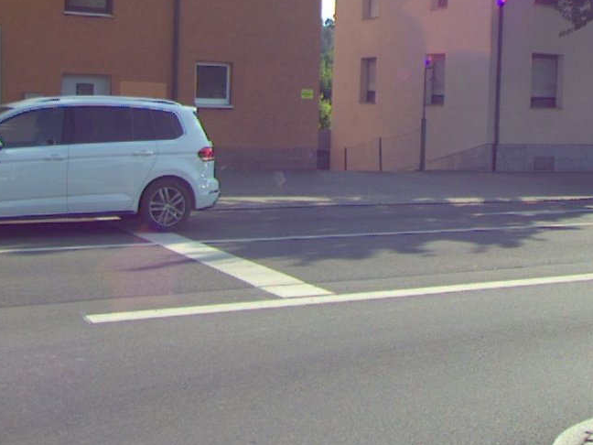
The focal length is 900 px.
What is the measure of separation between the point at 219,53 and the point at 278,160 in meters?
2.77

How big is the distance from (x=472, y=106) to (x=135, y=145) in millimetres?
13693

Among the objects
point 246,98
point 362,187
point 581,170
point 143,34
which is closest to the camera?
point 362,187

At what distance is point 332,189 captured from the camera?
677 inches

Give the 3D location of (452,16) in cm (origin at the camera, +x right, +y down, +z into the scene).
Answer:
(424, -533, 2377)

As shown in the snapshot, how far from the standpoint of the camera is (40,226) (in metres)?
11.8

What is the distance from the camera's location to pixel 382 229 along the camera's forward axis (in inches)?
471

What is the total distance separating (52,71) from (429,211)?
863cm

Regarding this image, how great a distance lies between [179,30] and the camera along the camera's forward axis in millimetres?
19411

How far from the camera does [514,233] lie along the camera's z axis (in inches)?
466

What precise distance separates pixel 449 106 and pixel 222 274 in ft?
55.1

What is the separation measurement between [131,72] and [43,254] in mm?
10169

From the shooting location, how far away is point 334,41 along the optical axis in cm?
3040

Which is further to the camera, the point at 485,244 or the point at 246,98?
the point at 246,98

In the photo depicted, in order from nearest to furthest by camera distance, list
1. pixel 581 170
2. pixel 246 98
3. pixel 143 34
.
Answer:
pixel 143 34 → pixel 246 98 → pixel 581 170

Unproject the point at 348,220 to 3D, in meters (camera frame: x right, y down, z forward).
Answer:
(0.75, -0.03, 13.04)

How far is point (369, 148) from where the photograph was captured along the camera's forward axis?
1118 inches

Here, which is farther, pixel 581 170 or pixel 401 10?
pixel 401 10

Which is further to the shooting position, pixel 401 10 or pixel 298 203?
pixel 401 10

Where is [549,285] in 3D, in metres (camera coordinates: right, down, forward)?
(2.29, 0.54, 8.14)

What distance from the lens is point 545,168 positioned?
23.3m

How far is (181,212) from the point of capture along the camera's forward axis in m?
11.9

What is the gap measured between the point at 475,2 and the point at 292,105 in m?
5.85
